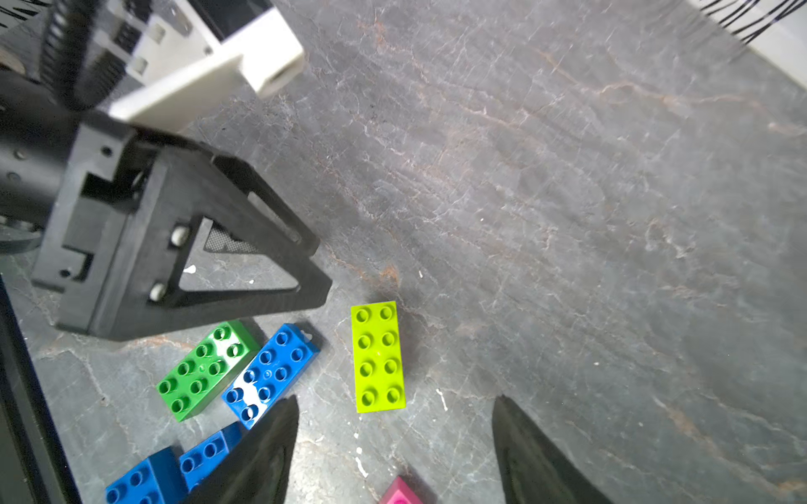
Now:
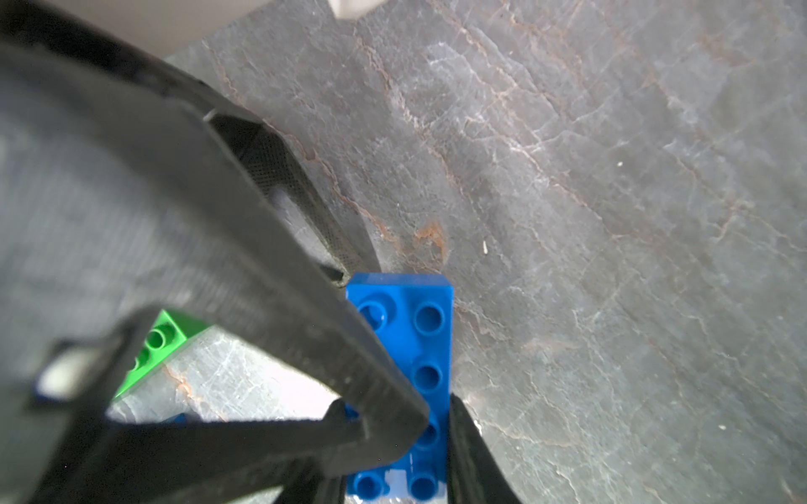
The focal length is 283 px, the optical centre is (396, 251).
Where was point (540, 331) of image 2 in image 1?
[463, 318]
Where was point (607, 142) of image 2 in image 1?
[472, 210]
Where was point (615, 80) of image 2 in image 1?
[468, 182]
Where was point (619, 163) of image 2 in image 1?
[481, 219]
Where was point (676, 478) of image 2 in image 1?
[582, 408]
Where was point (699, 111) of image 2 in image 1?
[513, 190]
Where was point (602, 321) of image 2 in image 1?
[498, 306]
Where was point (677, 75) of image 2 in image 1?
[497, 176]
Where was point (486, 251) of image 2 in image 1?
[421, 276]
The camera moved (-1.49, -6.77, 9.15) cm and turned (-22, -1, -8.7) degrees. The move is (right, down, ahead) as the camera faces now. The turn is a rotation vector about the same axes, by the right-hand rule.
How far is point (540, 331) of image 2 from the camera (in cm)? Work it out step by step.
In image 1: (463, 318)
Lens distortion: small
Without the rotation = (463, 318) rotated by (22, 1, 8.7) degrees = (464, 218)
Parallax in y = 218 − 331 = -113 px
Pixels from centre = 218 − 251 = -33 px
Depth = (focal length × move down − pixels from centre × move ahead) / parallax = (283 × (-6.77) − (-33) × 9.15) / (-113) = (-1915.91 − (-301.95)) / (-113) = -1613.96 / (-113) = 14.3 cm
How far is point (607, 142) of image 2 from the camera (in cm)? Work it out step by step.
In image 1: (472, 210)
Lens distortion: small
Without the rotation = (472, 210) rotated by (22, 1, 8.7) degrees = (503, 101)
Parallax in x = 503 − 607 = -104 px
Pixels from centre = 503 − 396 = 107 px
Depth = (focal length × move right − pixels from centre × move ahead) / parallax = (283 × (-1.49) − 107 × 9.15) / (-104) = (-421.67 − 979.05) / (-104) = -1400.72 / (-104) = 13.5 cm
